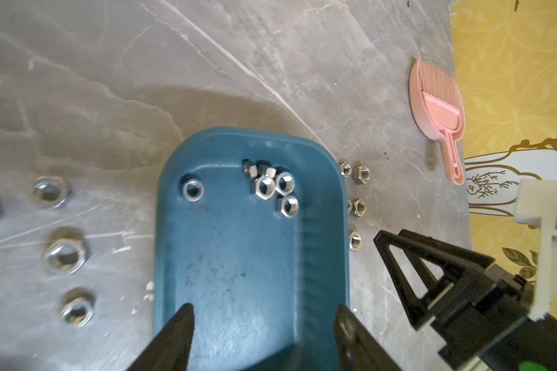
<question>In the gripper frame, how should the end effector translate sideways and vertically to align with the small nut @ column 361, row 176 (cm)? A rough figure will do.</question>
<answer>Right by 14 centimetres, down by 3 centimetres.</answer>
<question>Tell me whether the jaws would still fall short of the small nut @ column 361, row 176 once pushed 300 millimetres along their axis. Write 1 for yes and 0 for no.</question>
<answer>0</answer>
